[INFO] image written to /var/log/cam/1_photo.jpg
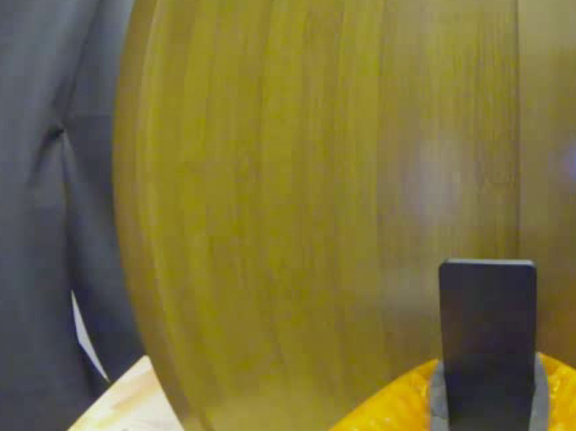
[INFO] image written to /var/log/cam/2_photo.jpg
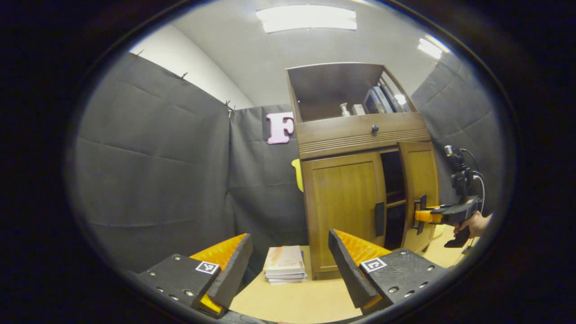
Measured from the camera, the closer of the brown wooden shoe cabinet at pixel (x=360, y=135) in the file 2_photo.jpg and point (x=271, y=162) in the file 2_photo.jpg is the brown wooden shoe cabinet at pixel (x=360, y=135) in the file 2_photo.jpg.
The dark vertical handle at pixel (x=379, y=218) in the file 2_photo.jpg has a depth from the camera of 412 mm.
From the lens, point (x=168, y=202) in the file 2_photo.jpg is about 522 mm away.
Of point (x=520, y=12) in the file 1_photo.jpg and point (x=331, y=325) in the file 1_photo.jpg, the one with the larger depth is point (x=331, y=325) in the file 1_photo.jpg.
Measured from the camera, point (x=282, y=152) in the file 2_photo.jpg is 1180 mm away.
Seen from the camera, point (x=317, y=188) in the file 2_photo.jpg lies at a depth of 475 mm.
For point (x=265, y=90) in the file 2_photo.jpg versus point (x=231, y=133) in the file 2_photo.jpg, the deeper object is point (x=265, y=90) in the file 2_photo.jpg.
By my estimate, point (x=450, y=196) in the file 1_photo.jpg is 168 mm from the camera.
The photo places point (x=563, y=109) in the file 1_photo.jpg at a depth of 131 mm.
